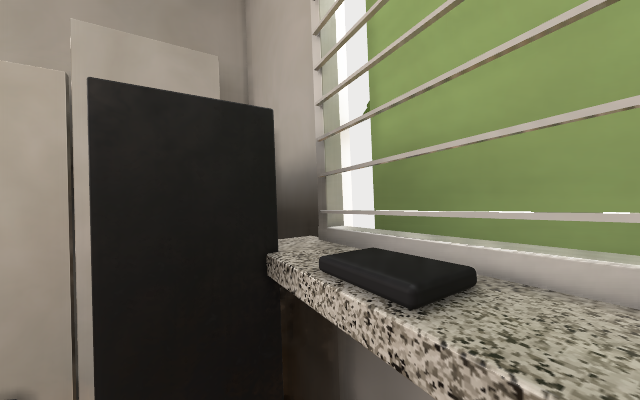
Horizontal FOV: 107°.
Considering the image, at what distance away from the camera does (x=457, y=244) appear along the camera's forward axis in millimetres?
359

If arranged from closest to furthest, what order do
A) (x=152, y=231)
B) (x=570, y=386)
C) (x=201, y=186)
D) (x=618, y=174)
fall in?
1. (x=570, y=386)
2. (x=618, y=174)
3. (x=152, y=231)
4. (x=201, y=186)

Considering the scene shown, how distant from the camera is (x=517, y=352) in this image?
0.540 feet

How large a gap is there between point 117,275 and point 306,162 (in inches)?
25.48

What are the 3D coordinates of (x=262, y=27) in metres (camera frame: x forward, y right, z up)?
(1.321, -0.316, 0.948)

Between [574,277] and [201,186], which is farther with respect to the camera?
[201,186]

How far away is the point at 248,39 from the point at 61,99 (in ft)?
3.41

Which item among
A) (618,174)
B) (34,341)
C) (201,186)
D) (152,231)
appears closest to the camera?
(618,174)

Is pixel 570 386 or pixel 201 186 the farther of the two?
pixel 201 186

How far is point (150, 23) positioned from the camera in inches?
52.72

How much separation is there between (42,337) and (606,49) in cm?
185.3

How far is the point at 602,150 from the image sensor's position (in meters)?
0.34

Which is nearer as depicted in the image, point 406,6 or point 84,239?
point 406,6

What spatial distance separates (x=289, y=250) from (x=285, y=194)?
1.857ft

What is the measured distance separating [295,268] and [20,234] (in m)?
1.30

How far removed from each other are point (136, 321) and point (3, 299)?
3.572ft

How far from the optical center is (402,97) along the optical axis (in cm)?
41.8

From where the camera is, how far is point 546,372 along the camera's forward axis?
0.476ft

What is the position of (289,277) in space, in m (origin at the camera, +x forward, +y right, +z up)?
(0.425, -0.054, -0.137)

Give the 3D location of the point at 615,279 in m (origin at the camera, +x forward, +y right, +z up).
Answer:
(0.229, 0.282, -0.076)

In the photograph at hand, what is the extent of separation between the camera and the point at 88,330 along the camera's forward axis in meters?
1.07

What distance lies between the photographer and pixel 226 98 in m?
1.53

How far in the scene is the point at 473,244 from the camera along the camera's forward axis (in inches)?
13.55
